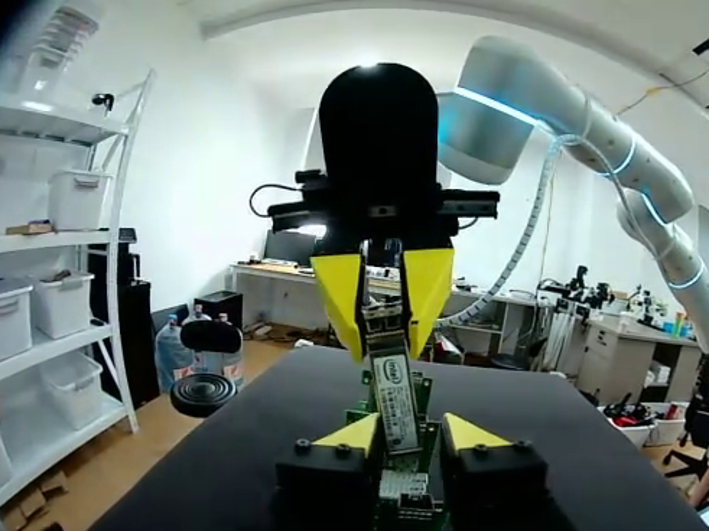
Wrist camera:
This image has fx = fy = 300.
[request] What distance separates the optical module at (394, 396) from the camera?
A) 1.2 feet
B) 0.3 feet
C) 0.6 feet
D) 2.4 feet
[reply] B) 0.3 feet
[request] Could you estimate how far point (243, 280) is from the camera?
A) 9.9 feet
B) 6.4 feet
C) 15.3 feet
D) 23.5 feet
[reply] A) 9.9 feet
[request] How far away does point (158, 319) sit from the point where this was shot?
A) 6.2 feet
B) 11.3 feet
[reply] A) 6.2 feet
[request] What's the z-distance of point (631, 297) from the camera?
A) 10.9 feet
B) 6.6 feet
[reply] B) 6.6 feet
[request] how far away is point (511, 61) from point (384, 525)
A) 1.3 feet
B) 0.1 feet
C) 0.6 feet
D) 0.3 feet
[reply] A) 1.3 feet
[request] Let me check the distance from point (559, 381) to the optical module at (394, 396).
A) 1.2 feet
B) 1.6 feet
C) 3.3 feet
D) 2.3 feet
[reply] D) 2.3 feet
